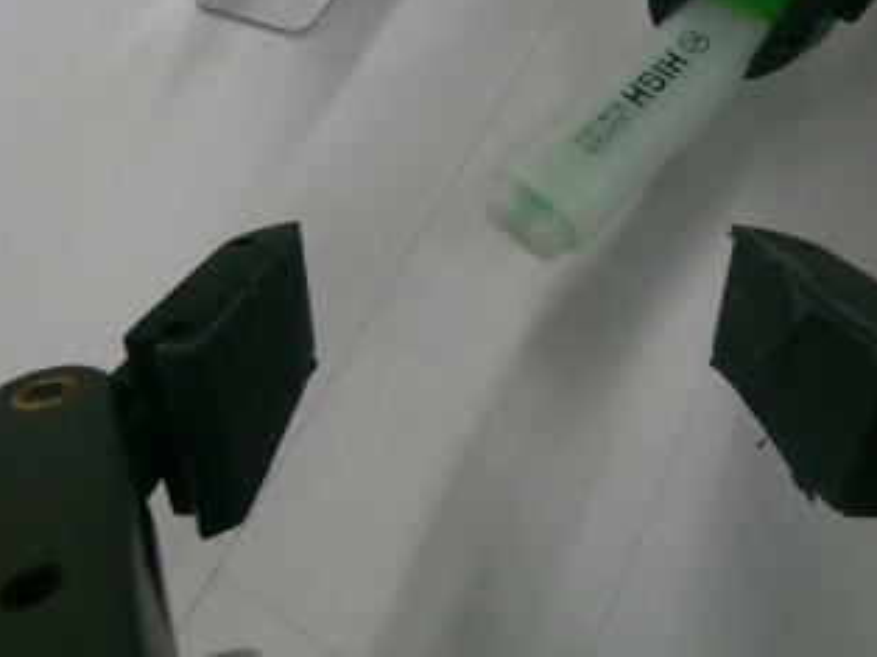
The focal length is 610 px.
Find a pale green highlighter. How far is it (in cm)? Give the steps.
Location: (590, 160)
Opposite edges: (612, 75), (681, 144)
Apparent size = √((681 - 612)² + (144 - 75)²) = 98 px
True size ≈ 2.2 cm
Depth = focal length · true size / apparent size = 610 · 2.2 / 98 = 13.7 cm
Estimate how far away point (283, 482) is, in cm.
16.5
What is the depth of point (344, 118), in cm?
20.8
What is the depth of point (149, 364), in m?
0.074
